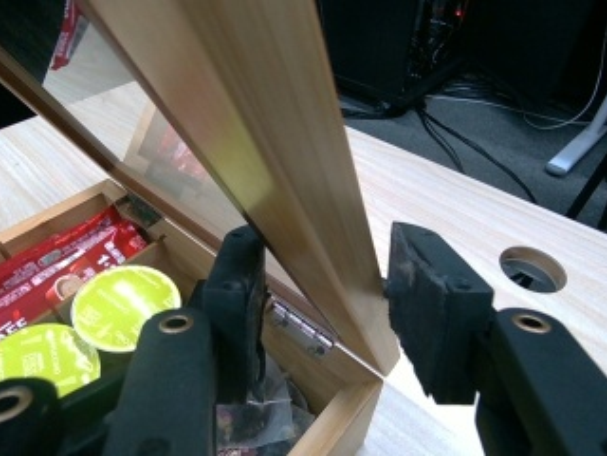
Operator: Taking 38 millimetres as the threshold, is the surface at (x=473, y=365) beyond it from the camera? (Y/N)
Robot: Y
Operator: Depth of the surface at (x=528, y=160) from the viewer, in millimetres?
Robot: From where the picture was taken, the surface at (x=528, y=160) is about 1603 millimetres away.
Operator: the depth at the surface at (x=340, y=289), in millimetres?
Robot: Measured from the camera, the surface at (x=340, y=289) is 92 millimetres away.
